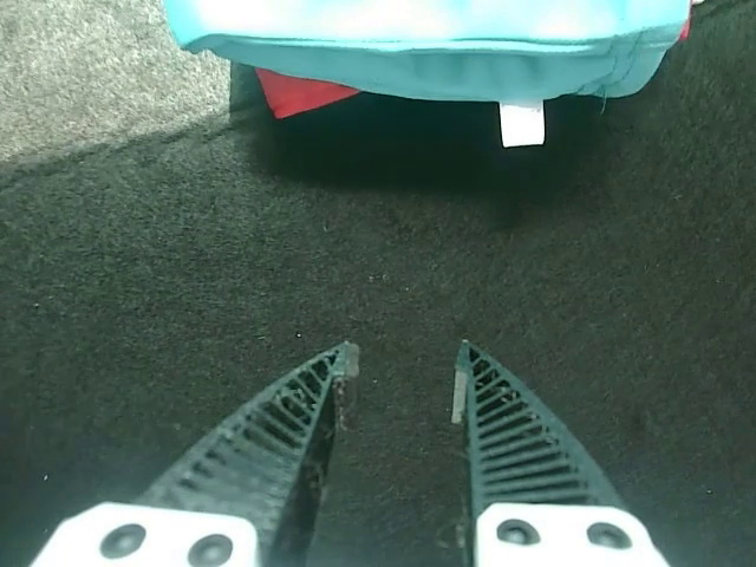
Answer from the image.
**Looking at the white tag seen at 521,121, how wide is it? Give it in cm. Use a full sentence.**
The physical width of the white tag seen at 521,121 comes out to 1.5 centimeters.

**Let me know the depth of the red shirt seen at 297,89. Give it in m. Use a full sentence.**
The red shirt seen at 297,89 sits 0.178 meters from the camera.

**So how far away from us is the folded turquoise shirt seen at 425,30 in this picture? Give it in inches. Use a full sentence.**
The distance between the lens and the folded turquoise shirt seen at 425,30 is 6.2 inches.

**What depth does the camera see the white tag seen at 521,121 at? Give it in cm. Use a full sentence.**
The white tag seen at 521,121 is at a depth of 18.1 centimeters.

